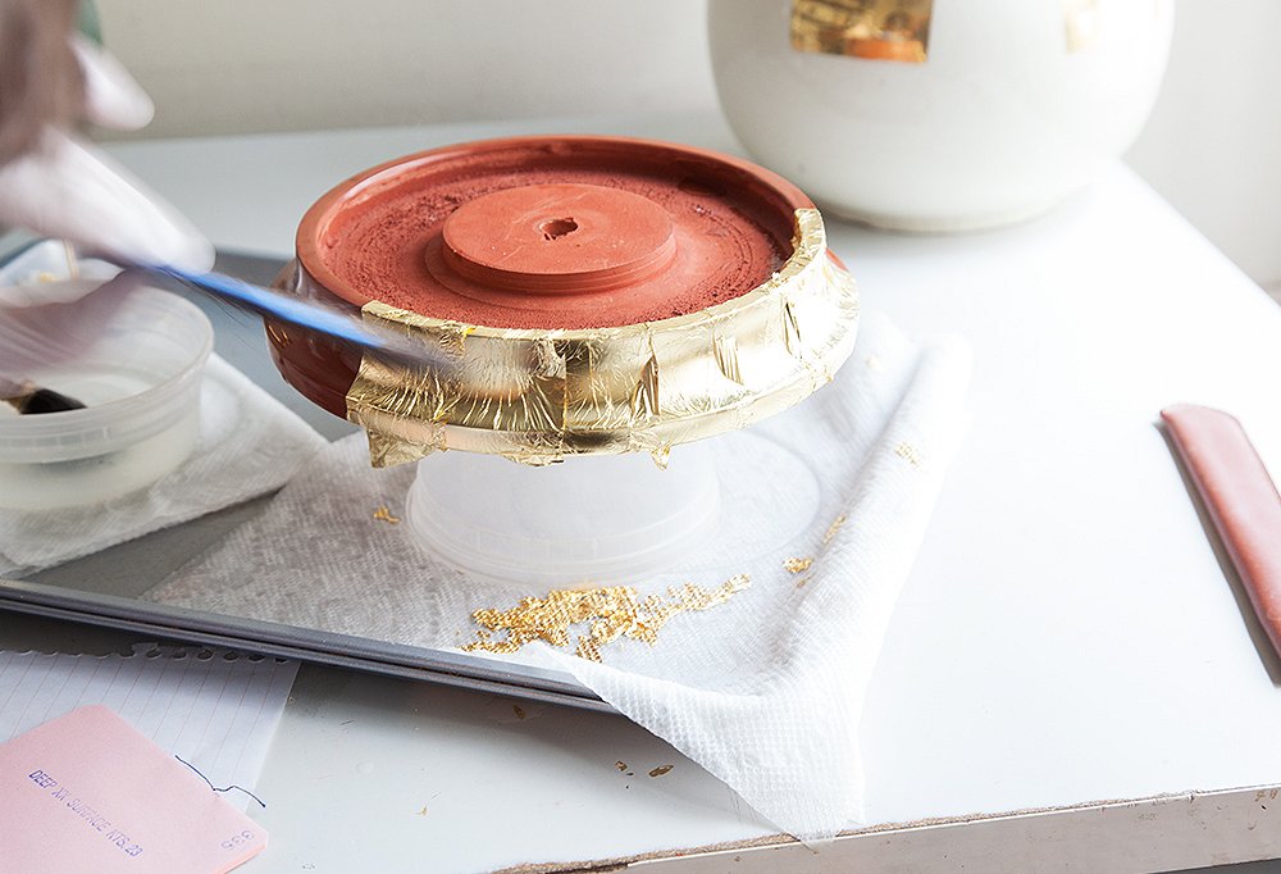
<question>Tell me the distance from the camera to the white plastic pedestal stand @ (x=565, y=515). Report lengths in inches. No need to be exact.</question>
<answer>Roughly 29 inches.</answer>
<question>Tell me the distance from the camera to the blue-handled brush @ (x=308, y=315). Report lengths in inches. No need to be exact.</question>
<answer>Roughly 27 inches.</answer>
<question>Tell me the distance from the camera to the white paper napkin @ (x=700, y=663). Report lengths in inches. No need to be exact.</question>
<answer>Roughly 27 inches.</answer>
<question>Tell me the distance from the camera to the raised center knob @ (x=557, y=237). Report lengths in inches. No need to be exact.</question>
<answer>Roughly 29 inches.</answer>
